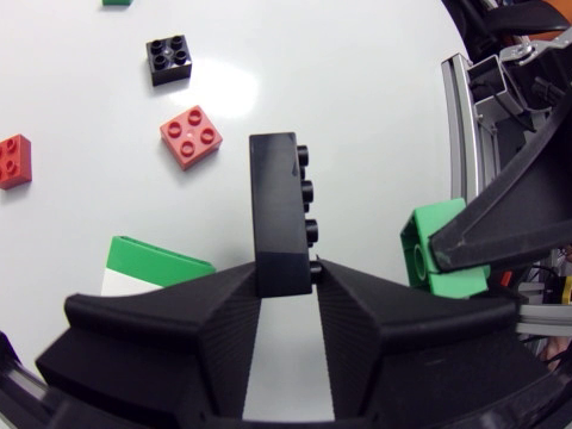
Ignore everything else; how wide is the long black plastic duplo brick (m)?
Answer:
0.022m
How much length does the long black plastic duplo brick have (m)?
Answer:
0.071m
How far off is the long black plastic duplo brick from whoever took this picture (m)?
Answer:
0.113m
